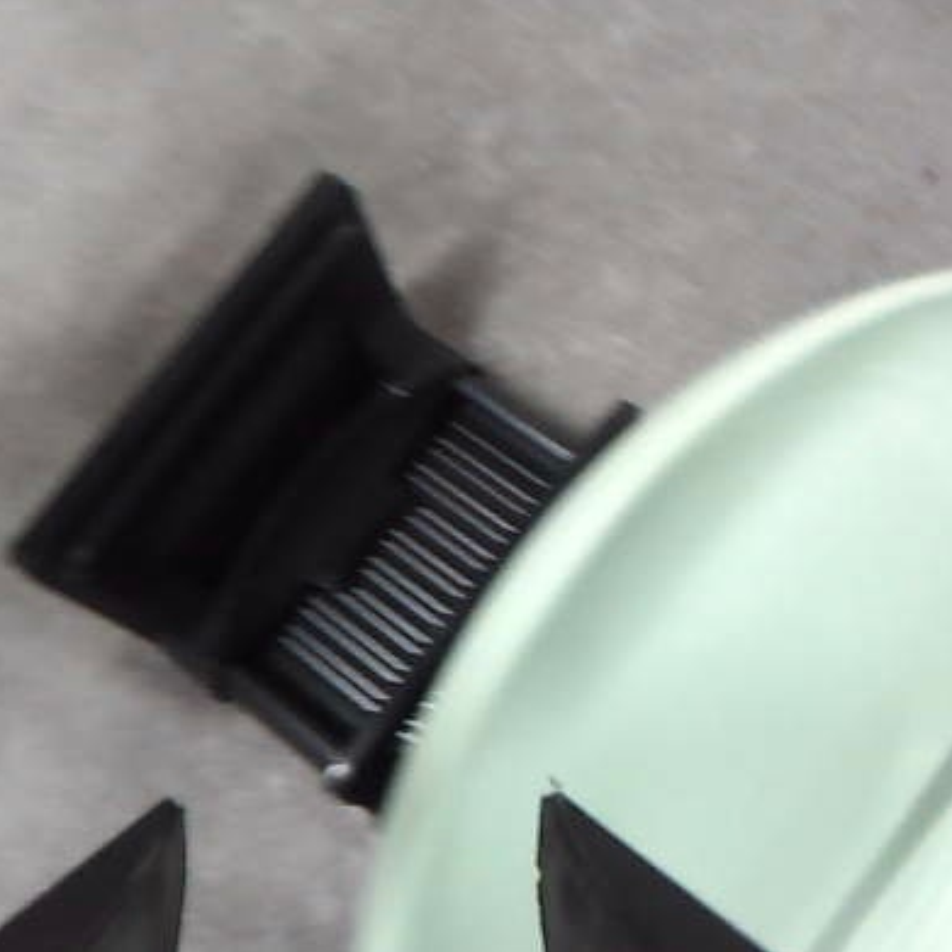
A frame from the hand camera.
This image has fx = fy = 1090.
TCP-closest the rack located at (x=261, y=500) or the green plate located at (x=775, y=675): the green plate
